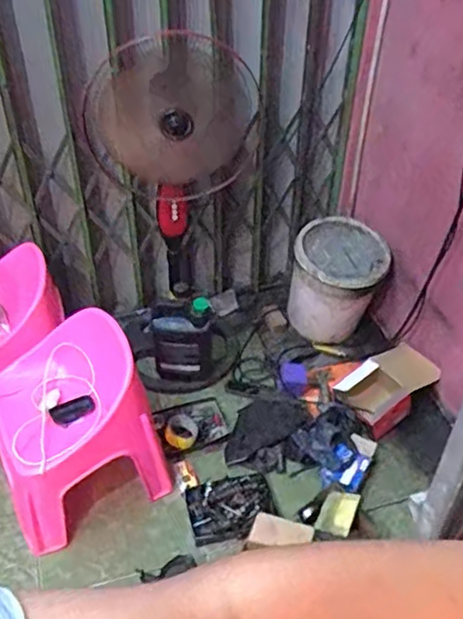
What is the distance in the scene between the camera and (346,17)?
168.6 cm

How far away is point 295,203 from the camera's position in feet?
6.612

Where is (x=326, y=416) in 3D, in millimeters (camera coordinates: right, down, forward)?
(267, 300, 1697)

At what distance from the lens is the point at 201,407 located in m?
1.772

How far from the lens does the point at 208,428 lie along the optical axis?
5.641ft

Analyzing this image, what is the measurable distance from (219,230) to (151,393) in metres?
0.567

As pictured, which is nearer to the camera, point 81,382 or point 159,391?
point 81,382

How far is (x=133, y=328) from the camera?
2025 millimetres

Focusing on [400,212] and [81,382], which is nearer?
[81,382]

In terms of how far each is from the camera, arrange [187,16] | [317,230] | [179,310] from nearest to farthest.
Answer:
[187,16] < [179,310] < [317,230]

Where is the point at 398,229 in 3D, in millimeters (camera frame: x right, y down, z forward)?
(514, -245, 1860)

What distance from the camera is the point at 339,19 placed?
166.6 cm

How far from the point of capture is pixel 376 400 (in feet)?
5.604

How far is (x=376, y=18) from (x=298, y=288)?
0.752 meters

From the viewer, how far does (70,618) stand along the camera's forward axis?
0.841 ft

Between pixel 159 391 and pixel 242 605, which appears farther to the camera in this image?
pixel 159 391

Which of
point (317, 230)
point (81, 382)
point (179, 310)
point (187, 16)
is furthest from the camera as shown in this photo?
point (317, 230)

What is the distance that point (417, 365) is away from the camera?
1.710 meters

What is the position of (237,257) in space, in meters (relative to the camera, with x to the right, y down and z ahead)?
(0.020, -0.180, 2.109)

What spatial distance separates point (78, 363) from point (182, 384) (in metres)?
0.383

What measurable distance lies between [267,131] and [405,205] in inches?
18.52

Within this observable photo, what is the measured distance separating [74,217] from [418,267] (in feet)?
3.497

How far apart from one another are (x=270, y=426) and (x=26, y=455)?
68.0cm
